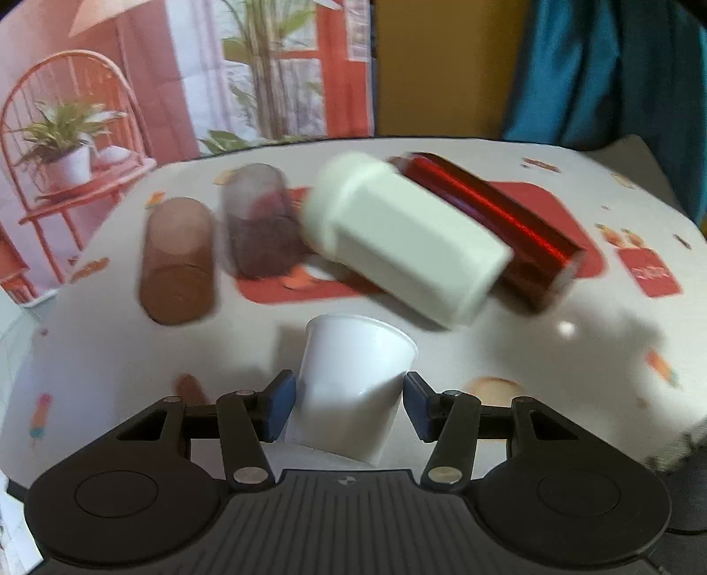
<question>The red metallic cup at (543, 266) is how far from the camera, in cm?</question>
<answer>20.9 cm</answer>
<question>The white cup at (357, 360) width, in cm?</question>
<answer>4.6 cm</answer>
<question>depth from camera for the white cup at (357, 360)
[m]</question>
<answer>0.134 m</answer>
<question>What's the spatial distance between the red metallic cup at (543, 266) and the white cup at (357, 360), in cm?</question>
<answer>16.5 cm</answer>
